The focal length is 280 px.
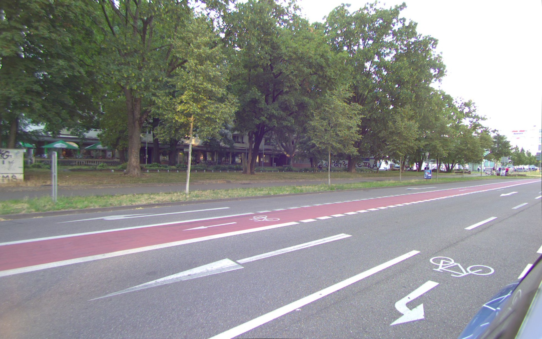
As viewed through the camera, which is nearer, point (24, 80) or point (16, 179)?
point (24, 80)

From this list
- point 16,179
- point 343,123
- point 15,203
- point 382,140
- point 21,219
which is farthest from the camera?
point 382,140

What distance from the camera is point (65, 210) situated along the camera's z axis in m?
8.42

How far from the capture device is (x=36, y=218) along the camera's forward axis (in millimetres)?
7624

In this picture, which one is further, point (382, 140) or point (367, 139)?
point (382, 140)

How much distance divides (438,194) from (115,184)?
56.9ft

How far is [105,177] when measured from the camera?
16.2 m

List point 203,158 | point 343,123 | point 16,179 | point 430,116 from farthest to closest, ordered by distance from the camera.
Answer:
point 203,158
point 430,116
point 343,123
point 16,179

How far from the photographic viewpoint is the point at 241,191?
14.7m

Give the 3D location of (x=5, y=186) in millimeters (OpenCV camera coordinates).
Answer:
(-11091, 837, 11867)

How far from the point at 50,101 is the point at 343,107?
1586 centimetres

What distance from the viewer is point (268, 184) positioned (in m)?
18.7

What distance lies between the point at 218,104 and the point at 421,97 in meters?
25.5

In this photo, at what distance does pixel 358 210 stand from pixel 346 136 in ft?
31.9

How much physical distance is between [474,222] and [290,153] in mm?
45628

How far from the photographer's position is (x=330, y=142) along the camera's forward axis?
1876cm

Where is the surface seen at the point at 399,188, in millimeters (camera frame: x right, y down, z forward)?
(9327, 1496, 19786)

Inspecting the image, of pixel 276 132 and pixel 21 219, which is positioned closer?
pixel 21 219

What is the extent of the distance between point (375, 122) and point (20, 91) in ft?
85.0

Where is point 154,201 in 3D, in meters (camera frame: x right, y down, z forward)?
(-4.13, 1.25, 10.30)

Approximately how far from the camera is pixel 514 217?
863 cm

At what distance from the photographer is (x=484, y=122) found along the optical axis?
50.4 m

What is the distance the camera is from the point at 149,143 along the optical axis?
50.3m
